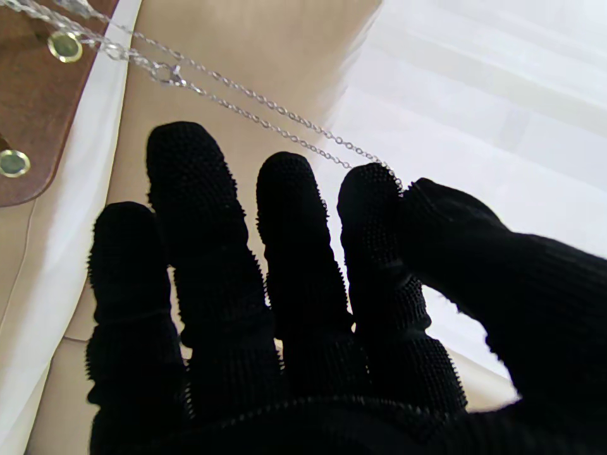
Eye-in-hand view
- distant one of the crossbar at (5,95), the surface at (583,137): The surface at (583,137).
- the surface at (467,305) depth value: 69mm.
- depth excess of the surface at (477,371) over the surface at (520,84): 64mm.
- viewer distance to the surface at (253,28): 318mm.
- the surface at (89,193) camera range: 371mm.
- camera-to-surface at (245,71) distance: 326mm.
- est. distance the surface at (245,71) to the crossbar at (5,95): 222mm.
